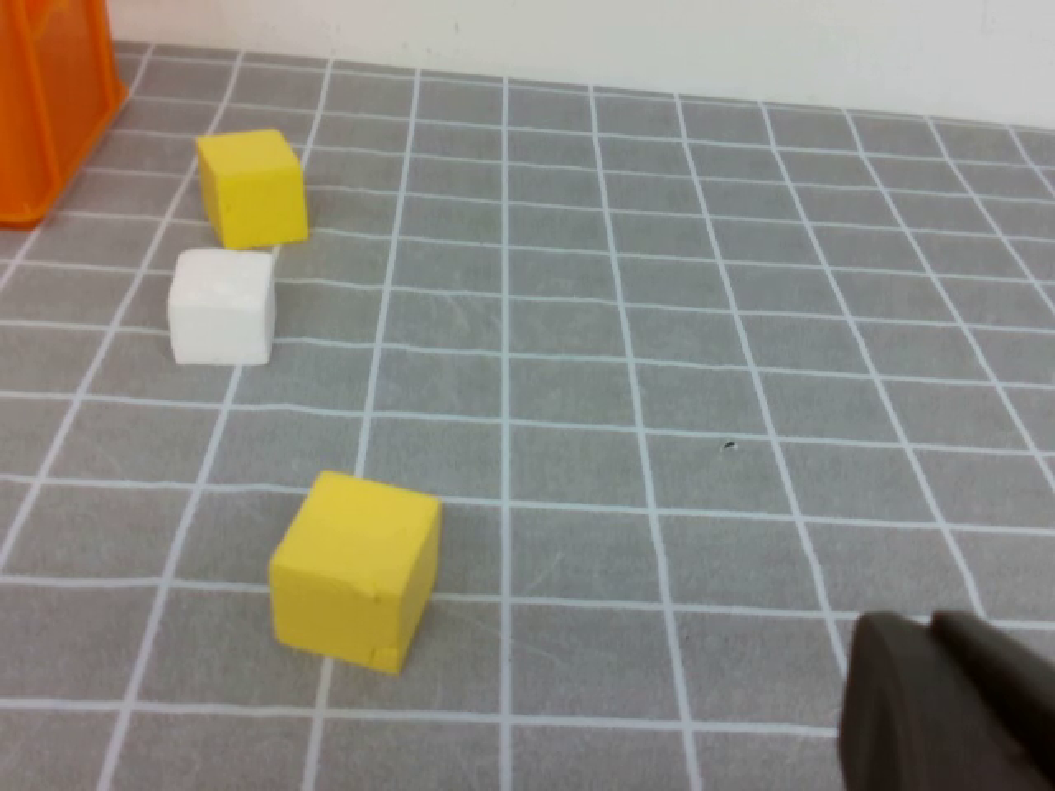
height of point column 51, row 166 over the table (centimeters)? Measured up from the table, point column 51, row 166 is at 2.2 cm.
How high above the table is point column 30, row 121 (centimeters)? Relative to the table, the height of point column 30, row 121 is 4.2 cm.
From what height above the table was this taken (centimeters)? The lens's height over the table is 23.1 cm.
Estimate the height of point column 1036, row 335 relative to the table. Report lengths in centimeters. Point column 1036, row 335 is 0.0 cm above the table.
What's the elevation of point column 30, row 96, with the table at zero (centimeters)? Measured up from the table, point column 30, row 96 is at 5.2 cm.
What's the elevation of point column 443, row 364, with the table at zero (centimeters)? Relative to the table, the height of point column 443, row 364 is 0.0 cm.
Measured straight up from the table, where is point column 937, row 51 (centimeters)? Relative to the table, the height of point column 937, row 51 is 3.6 cm.
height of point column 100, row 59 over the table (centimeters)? Relative to the table, the height of point column 100, row 59 is 3.7 cm.
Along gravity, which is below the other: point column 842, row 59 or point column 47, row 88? The one that's lower is point column 842, row 59.
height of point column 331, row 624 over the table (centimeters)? Point column 331, row 624 is 1.6 cm above the table.
